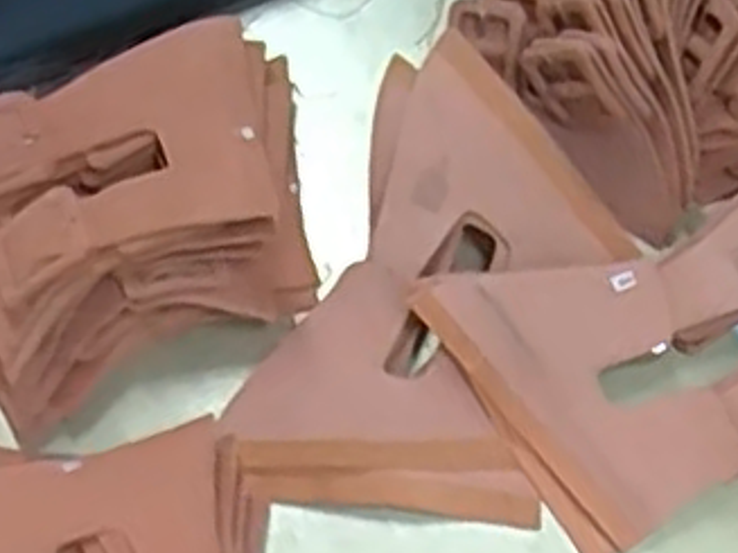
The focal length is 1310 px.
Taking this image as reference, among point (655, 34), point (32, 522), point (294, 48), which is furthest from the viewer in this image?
point (294, 48)

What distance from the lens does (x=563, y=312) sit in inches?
24.80

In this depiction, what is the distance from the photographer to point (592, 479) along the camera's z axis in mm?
620

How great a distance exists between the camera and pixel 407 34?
0.739 m

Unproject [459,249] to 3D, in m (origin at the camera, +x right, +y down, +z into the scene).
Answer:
(0.045, -0.014, 0.654)

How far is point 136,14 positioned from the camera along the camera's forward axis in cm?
71.0

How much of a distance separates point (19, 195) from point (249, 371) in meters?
0.140

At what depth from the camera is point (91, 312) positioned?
0.614 metres

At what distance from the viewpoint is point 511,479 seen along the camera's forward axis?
63.1 centimetres

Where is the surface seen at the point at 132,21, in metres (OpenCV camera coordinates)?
(-0.128, -0.138, 0.709)

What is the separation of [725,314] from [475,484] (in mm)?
148

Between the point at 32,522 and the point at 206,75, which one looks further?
the point at 206,75

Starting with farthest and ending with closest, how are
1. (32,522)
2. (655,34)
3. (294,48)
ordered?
(294,48) → (655,34) → (32,522)

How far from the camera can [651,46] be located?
64.2 cm

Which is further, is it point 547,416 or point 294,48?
point 294,48

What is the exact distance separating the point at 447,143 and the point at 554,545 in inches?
7.90

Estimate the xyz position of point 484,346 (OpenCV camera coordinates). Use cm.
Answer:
(5.4, 3.3, 61.8)

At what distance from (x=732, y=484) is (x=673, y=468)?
0.042 metres

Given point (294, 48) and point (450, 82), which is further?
point (294, 48)

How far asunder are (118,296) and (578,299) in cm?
21.9

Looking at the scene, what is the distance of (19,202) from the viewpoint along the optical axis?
2.067ft

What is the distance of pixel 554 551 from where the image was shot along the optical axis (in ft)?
2.028

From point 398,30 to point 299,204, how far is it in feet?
0.401
